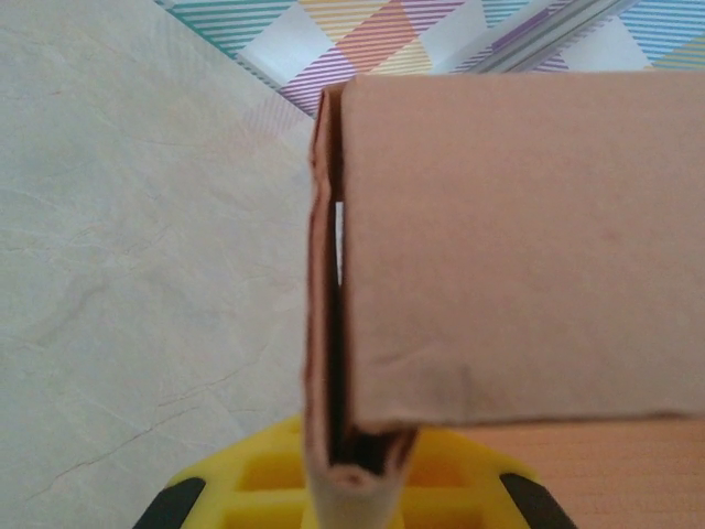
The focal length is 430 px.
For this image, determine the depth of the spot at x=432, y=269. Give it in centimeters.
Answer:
5.0 cm.
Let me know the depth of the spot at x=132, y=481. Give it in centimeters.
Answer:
The camera is 15.5 cm from the spot at x=132, y=481.
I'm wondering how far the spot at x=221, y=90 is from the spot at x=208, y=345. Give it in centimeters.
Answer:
Estimated: 25.0 cm.
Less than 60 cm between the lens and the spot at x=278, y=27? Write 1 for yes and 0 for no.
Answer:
1
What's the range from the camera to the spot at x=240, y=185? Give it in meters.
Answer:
It's about 0.326 m away.
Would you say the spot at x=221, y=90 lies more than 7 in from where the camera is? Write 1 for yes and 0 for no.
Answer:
1
